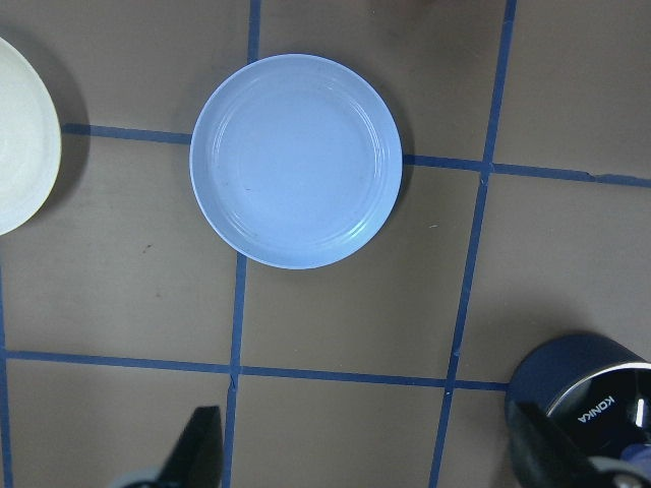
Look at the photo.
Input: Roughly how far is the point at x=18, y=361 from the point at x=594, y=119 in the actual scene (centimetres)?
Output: 65.4 centimetres.
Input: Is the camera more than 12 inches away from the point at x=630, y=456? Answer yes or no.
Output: Yes.
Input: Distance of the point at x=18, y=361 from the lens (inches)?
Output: 20.0 inches.
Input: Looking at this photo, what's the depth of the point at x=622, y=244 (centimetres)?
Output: 50.7 centimetres.
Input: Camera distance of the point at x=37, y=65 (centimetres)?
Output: 44.5 centimetres.
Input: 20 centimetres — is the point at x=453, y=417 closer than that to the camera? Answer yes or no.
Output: No.
